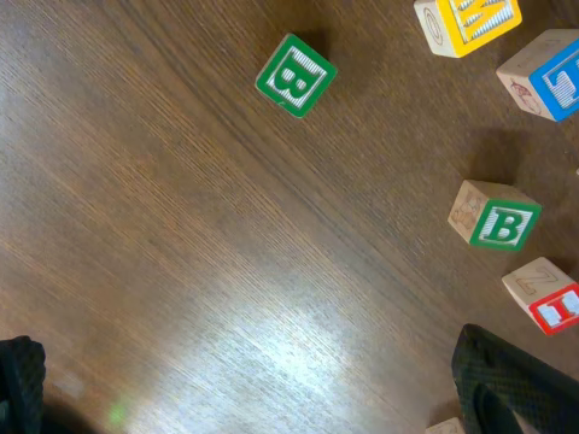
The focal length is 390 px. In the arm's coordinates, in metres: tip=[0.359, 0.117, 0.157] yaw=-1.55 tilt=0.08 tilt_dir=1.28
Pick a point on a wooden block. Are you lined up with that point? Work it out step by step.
Wooden block: at (562, 71)
Where the gripper would land: (257, 162)
Error right in the image ≈ 0.142 m
Error up in the image ≈ 0.058 m
Image right, in the arm's axes = (cos(yaw), sin(yaw)) = (cos(-1.55), sin(-1.55)) = (0.021, -1.000)
Image up, in the arm's axes = (-sin(yaw), cos(yaw)) = (1.000, 0.021)
Move = error right × image right + error up × image up = 0.142 × (0.021, -1.000) + 0.058 × (1.000, 0.021) = (0.061, -0.141) m
New position = tip + move = (0.359, 0.117) + (0.061, -0.141) = (0.420, -0.024) m
Distance to move = √(0.061² + (-0.141)²) = 0.154 m
Lined up (within 0.02 m)? 0.154 ≥ 0.02, so no
